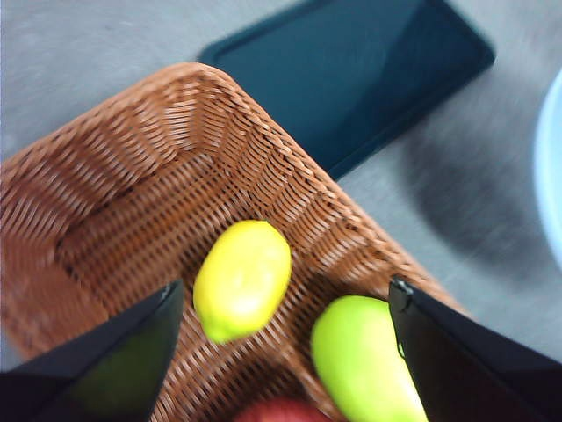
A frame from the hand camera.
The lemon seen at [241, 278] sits 23.7 cm from the camera.
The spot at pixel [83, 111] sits 32.8 cm from the camera.
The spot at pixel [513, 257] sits 33.9 cm from the camera.
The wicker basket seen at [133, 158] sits 29.4 cm from the camera.
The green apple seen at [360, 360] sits 21.8 cm from the camera.
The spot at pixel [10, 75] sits 33.1 cm from the camera.
